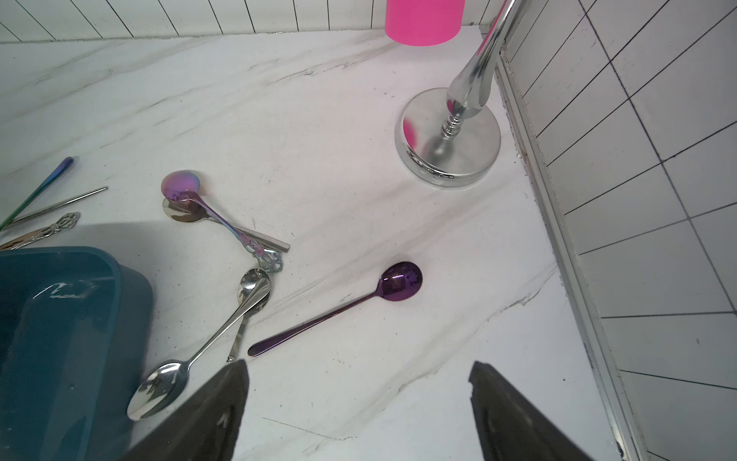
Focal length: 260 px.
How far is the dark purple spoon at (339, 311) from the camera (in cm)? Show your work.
Real span: about 20.6 cm
Opposite edges: (251, 356), (420, 271)
Span in pixels = sqrt((420 - 251)^2 + (356 - 271)^2) = 189 px
Distance = focal length * real span / span in pixels = 260 * 20.6 / 189 = 28.3 cm
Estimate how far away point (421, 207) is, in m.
0.344
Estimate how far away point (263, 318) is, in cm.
29.5
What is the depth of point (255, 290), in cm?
29.1
